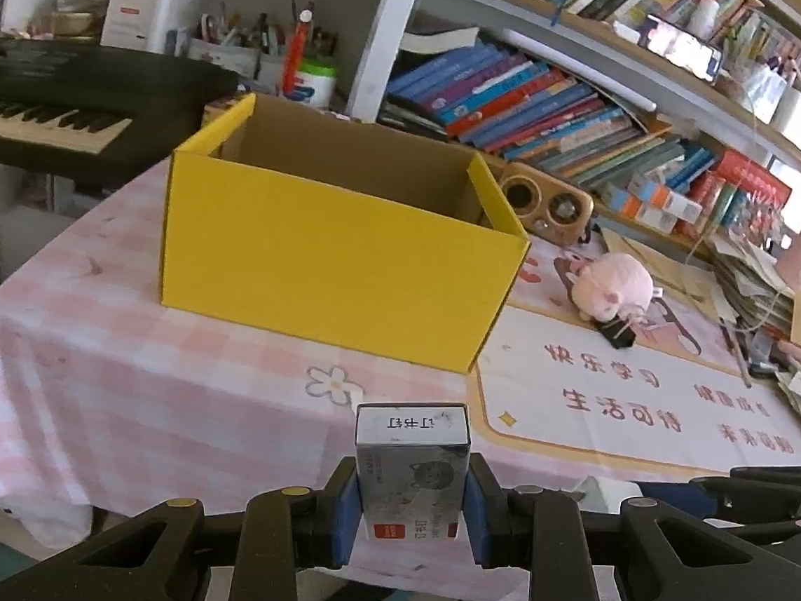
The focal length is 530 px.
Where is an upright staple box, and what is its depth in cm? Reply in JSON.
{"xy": [412, 469], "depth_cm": 12.0}
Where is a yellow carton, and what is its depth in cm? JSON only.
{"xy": [331, 271], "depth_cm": 33.4}
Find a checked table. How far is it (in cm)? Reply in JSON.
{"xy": [135, 376], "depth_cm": 30.0}
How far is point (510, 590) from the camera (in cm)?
41.6
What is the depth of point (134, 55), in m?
0.676
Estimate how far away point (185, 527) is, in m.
0.081
